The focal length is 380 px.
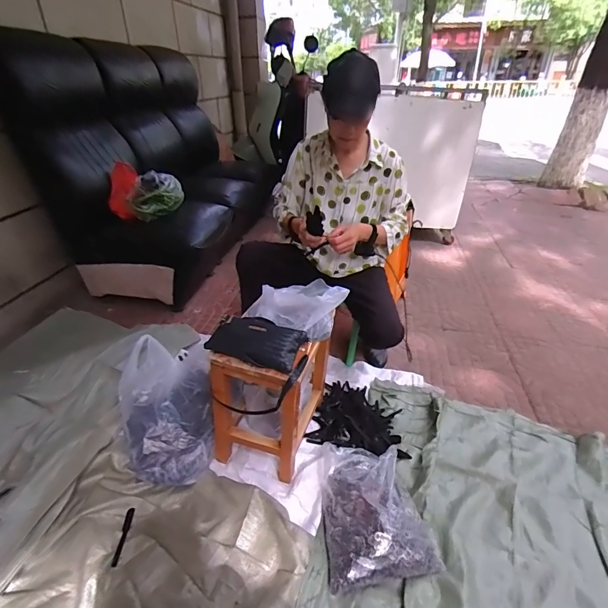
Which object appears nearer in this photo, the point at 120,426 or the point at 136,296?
the point at 120,426

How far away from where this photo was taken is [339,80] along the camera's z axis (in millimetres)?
1019

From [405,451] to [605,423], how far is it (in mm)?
695

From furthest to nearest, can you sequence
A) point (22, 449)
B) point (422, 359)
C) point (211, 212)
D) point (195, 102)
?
point (195, 102) → point (211, 212) → point (422, 359) → point (22, 449)

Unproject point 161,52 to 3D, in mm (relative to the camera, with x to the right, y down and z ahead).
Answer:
(-869, -1539, 2304)

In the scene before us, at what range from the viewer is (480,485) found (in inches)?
39.20

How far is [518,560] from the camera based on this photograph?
84.2cm

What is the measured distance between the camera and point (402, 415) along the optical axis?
1.16m

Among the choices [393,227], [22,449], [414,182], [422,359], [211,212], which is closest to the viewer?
[22,449]

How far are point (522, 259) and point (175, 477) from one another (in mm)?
2057

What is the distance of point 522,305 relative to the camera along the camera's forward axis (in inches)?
68.28

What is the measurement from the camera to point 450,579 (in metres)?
0.80

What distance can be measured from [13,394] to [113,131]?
4.366 ft

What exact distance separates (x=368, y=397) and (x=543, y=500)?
0.52m

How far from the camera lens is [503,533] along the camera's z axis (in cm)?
89.4

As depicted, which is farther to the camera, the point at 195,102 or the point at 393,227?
the point at 195,102

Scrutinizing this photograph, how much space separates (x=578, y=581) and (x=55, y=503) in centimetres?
115.7

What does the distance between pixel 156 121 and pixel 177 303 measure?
1.15 m

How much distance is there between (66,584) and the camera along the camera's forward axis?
2.469 feet

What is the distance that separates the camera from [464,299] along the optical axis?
1.79 m

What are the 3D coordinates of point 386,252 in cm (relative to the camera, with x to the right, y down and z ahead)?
(28.8, -17.8, 131.2)

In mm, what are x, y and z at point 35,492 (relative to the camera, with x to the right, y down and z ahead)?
(-596, 420, 838)

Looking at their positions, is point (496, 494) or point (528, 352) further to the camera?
point (528, 352)
